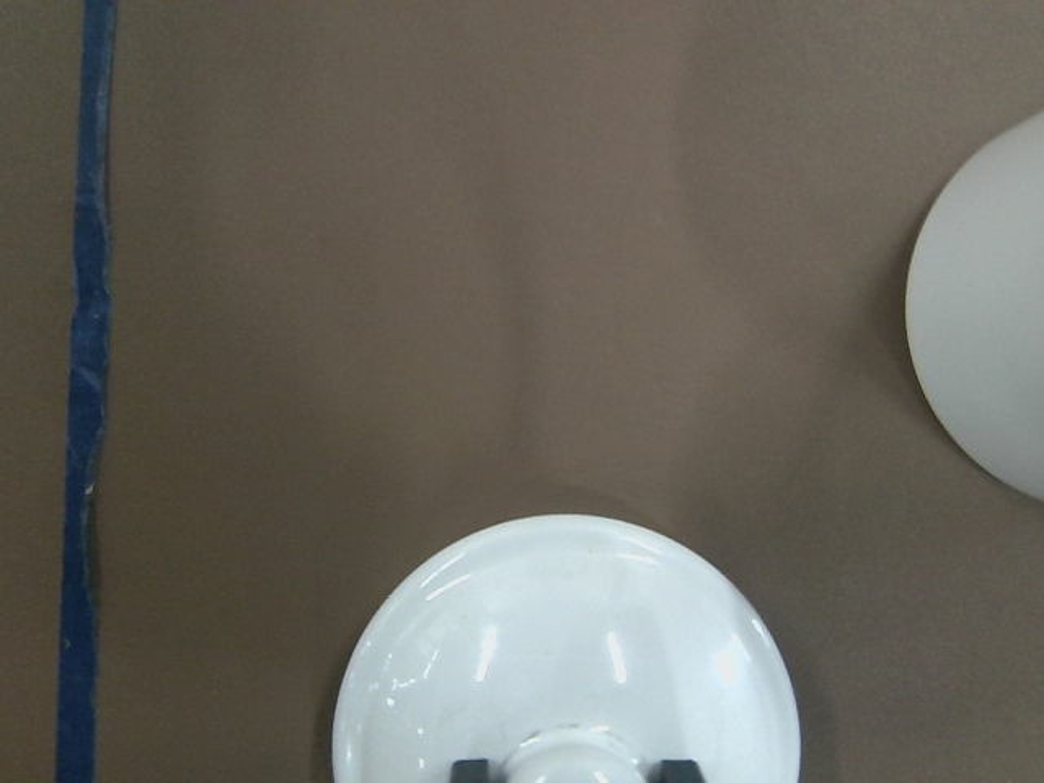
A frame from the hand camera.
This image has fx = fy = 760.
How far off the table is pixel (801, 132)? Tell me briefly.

Measured up from the table, pixel (801, 132) is at 0.0 inches.

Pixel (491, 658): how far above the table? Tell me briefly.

Pixel (491, 658) is 0.7 inches above the table.

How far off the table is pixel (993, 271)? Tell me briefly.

Measured up from the table, pixel (993, 271) is at 1.3 inches.

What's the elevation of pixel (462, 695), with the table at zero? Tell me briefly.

Pixel (462, 695) is 0.7 inches above the table.

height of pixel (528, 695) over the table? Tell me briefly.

Relative to the table, the height of pixel (528, 695) is 0.8 inches.

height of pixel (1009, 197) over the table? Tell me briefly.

Relative to the table, the height of pixel (1009, 197) is 1.3 inches.

